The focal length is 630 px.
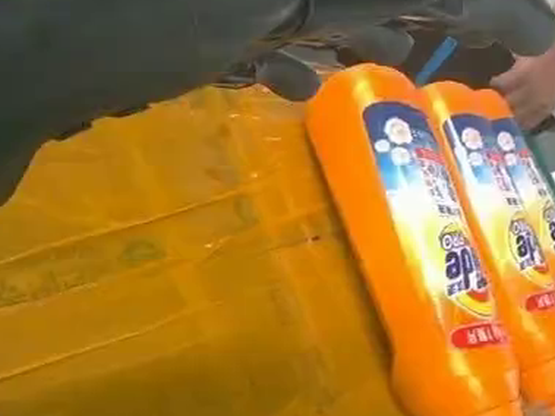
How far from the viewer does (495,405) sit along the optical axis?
0.359 meters

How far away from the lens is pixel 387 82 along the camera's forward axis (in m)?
0.448

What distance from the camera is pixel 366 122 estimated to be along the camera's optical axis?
16.68 inches

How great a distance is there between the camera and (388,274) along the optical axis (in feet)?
1.295

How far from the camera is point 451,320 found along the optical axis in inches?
14.61

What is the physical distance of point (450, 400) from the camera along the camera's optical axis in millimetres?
363

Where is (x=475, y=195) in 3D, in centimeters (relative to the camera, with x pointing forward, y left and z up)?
(47.1, -15.4, 1.0)

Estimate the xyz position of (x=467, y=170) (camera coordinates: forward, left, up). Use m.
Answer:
(0.479, -0.150, 0.030)

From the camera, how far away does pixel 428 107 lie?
0.502m

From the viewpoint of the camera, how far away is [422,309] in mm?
377

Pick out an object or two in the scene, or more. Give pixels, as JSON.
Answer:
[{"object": "sheet", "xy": [155, 346]}]
